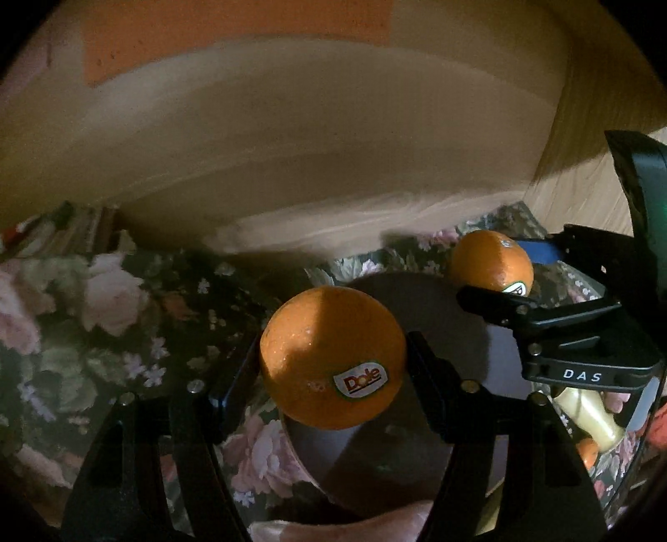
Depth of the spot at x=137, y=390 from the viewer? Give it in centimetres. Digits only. 9.9
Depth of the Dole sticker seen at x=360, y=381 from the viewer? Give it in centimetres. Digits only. 8.5
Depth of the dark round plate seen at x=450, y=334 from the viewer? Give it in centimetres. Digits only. 18.6
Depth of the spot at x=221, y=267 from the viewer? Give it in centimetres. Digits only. 14.4
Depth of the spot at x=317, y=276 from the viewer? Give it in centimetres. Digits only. 22.9
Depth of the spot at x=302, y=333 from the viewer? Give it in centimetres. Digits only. 9.3
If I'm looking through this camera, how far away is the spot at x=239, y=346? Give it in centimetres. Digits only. 9.7
